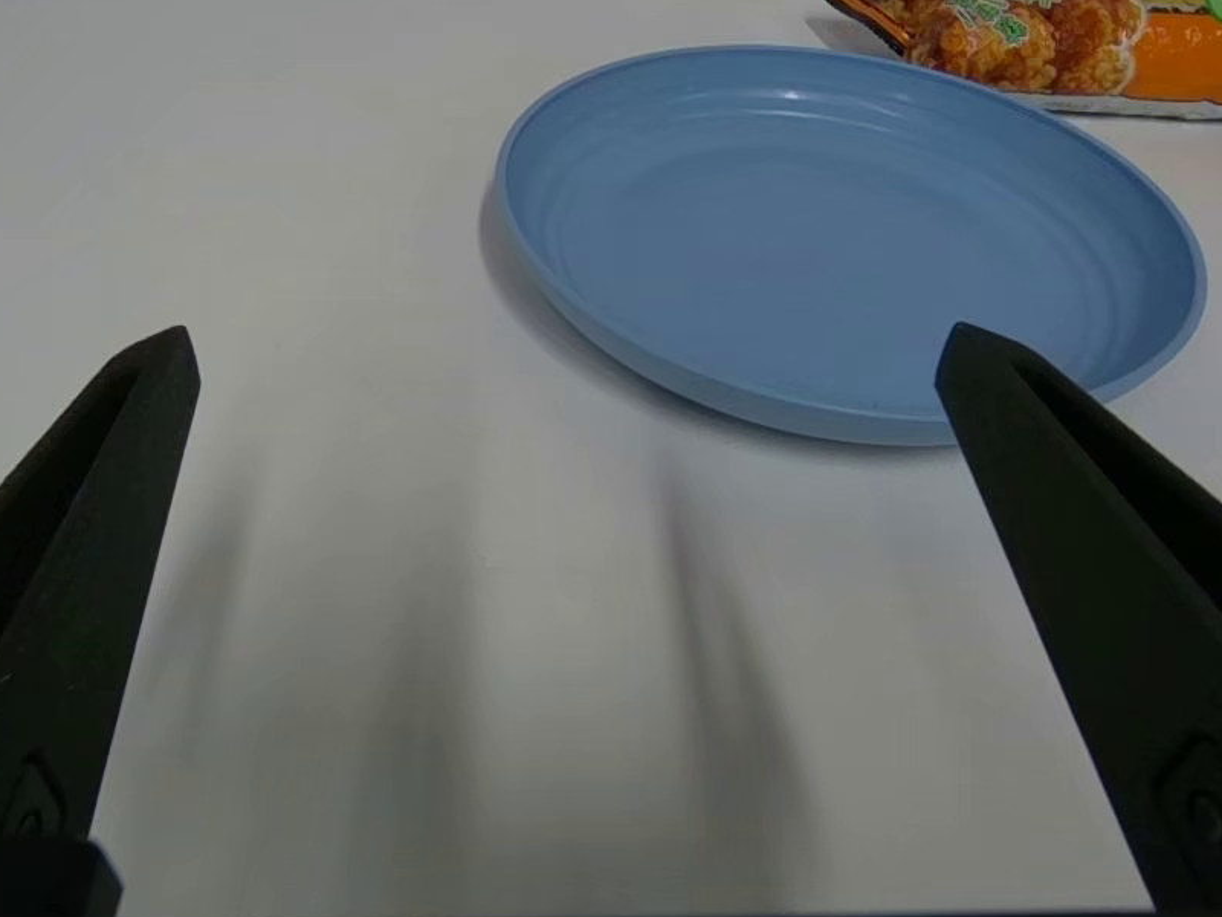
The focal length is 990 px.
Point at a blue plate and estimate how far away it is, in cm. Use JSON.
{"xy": [779, 207], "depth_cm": 31.5}
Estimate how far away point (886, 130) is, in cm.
33.9
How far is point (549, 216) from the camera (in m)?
0.30
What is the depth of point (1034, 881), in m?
0.16
